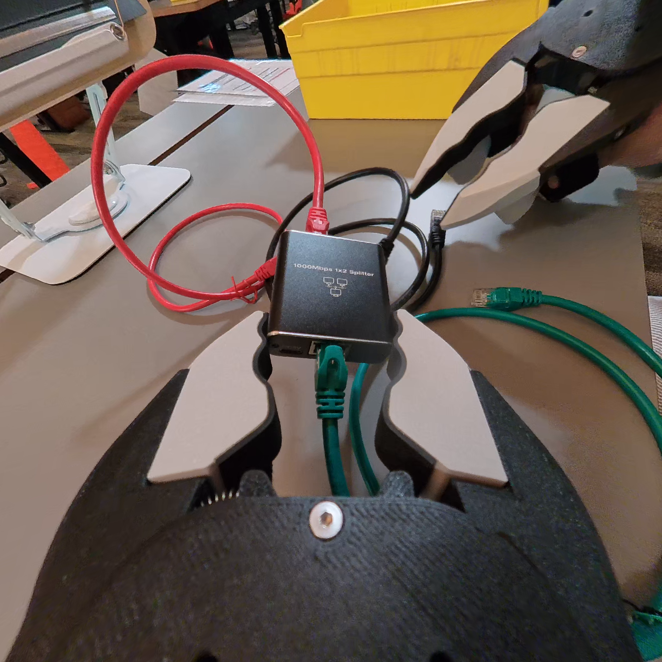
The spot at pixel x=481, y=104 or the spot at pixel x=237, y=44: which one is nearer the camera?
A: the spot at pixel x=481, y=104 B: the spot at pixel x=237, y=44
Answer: A: the spot at pixel x=481, y=104
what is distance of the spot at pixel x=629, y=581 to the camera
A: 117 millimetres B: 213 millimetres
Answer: A: 117 millimetres
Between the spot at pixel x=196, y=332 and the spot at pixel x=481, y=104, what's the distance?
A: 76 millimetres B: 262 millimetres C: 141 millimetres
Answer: B: 262 millimetres
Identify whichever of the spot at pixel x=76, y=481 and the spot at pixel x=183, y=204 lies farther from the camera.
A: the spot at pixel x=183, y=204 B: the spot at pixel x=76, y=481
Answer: A: the spot at pixel x=183, y=204
